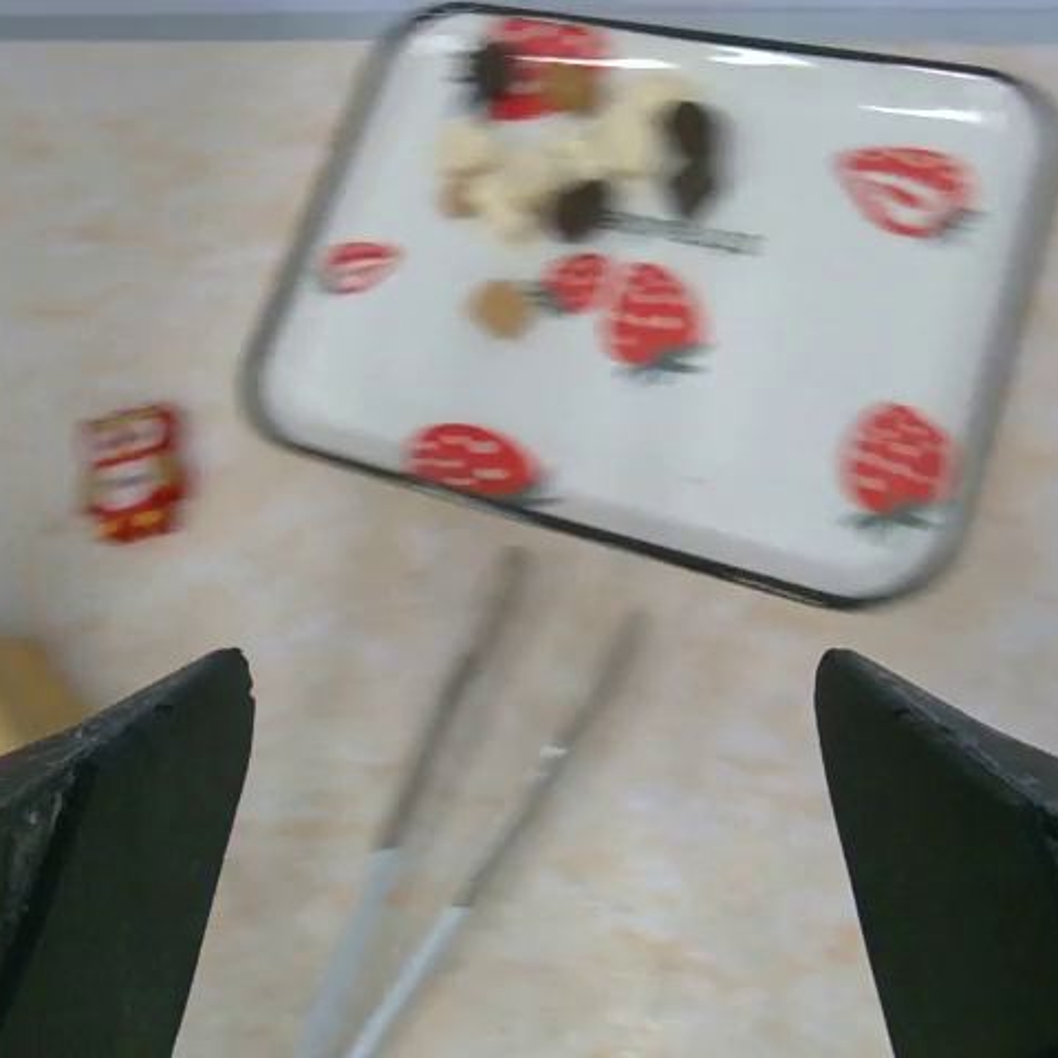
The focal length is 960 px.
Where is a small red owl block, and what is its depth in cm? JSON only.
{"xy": [126, 439], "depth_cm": 49.9}
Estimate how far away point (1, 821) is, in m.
0.080
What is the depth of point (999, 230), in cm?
43.4
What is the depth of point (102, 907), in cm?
9.6
